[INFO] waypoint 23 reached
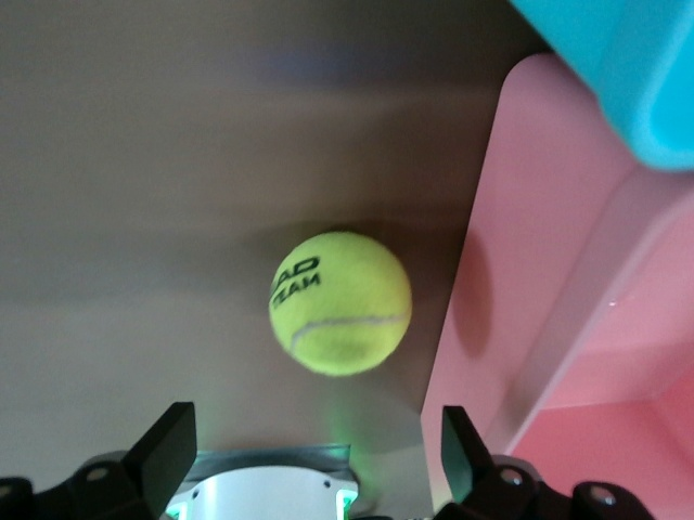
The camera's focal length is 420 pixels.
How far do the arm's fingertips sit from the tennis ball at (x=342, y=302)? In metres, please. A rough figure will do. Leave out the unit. 0.04
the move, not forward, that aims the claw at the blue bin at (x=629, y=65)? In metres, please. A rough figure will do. 0.05 right, then 0.10 up
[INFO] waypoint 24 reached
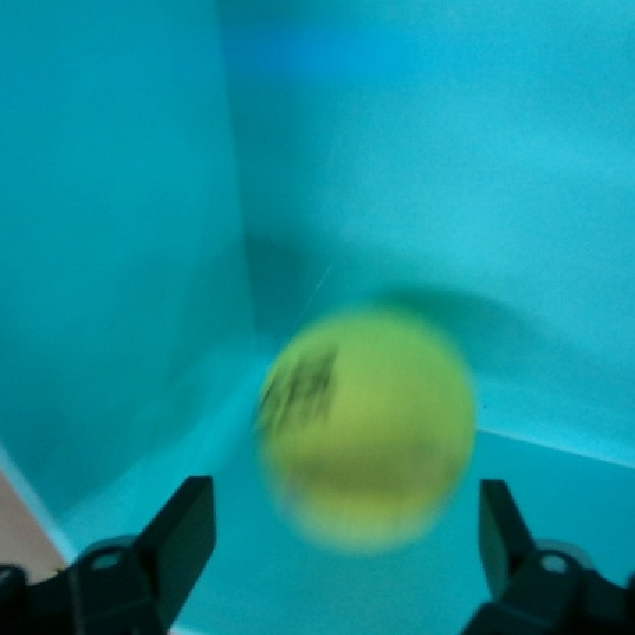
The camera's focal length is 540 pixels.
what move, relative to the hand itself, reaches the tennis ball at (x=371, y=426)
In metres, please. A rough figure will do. 0.01 right, then 0.02 up, then 0.01 forward
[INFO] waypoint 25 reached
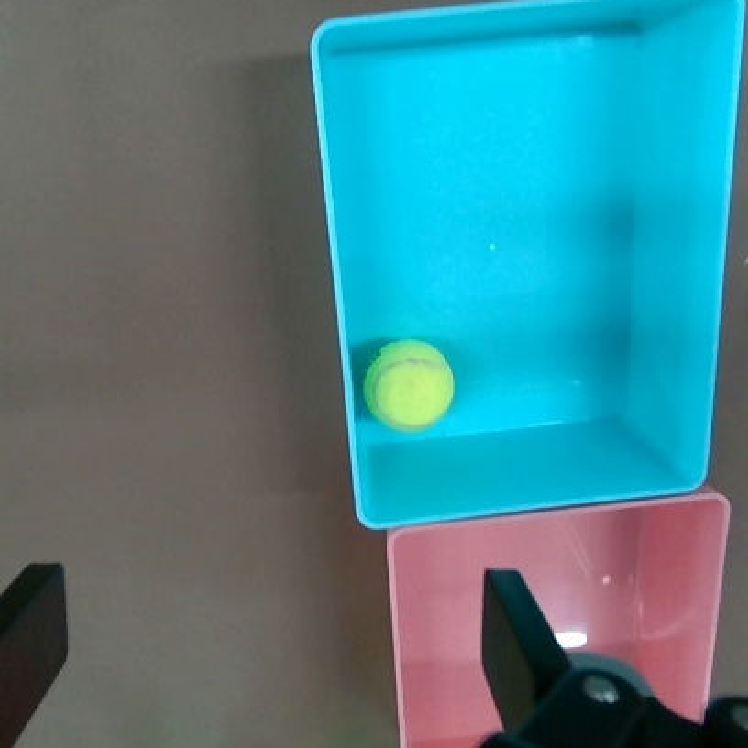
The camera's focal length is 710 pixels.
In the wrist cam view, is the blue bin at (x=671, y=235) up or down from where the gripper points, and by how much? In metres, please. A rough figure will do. 0.08 up
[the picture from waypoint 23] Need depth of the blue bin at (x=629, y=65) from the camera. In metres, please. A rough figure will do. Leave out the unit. 0.07
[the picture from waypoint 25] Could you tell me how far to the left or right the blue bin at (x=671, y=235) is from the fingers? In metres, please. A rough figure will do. 0.24 right
